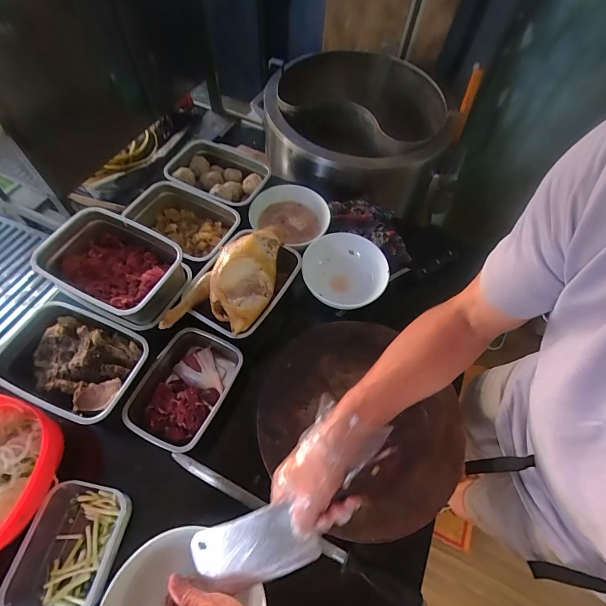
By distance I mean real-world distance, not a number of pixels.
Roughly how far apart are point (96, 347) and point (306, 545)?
0.420m

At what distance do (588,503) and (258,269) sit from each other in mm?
491

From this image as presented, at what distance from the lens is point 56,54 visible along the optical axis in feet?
3.767

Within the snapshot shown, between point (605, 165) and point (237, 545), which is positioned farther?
point (237, 545)

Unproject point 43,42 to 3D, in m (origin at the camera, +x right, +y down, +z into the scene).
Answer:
(-0.843, -0.845, 1.095)

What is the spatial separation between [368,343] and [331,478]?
29.4 centimetres

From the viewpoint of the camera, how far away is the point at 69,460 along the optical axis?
0.496 m

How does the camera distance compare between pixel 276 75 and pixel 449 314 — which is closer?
pixel 449 314

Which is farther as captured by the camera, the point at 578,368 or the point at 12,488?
the point at 12,488

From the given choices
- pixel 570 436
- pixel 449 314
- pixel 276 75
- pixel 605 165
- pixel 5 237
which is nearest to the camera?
pixel 605 165

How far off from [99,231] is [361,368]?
0.528 meters

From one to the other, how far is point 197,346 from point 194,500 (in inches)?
9.87

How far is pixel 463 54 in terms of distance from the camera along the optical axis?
1067 millimetres

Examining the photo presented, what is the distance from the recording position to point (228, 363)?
2.005ft

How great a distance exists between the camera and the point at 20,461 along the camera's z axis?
1.595ft

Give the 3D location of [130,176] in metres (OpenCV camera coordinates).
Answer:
(-0.845, -0.618, 1.651)

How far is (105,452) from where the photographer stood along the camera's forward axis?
523mm

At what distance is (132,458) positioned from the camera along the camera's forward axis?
1.762ft

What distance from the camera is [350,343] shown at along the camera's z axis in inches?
24.29

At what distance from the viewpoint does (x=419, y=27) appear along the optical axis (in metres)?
1.212

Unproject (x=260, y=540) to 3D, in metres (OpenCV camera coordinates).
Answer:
(-0.051, 0.284, 0.405)

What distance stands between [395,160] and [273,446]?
66.8 cm

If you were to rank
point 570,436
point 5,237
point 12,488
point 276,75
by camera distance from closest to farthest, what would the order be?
point 570,436, point 12,488, point 276,75, point 5,237
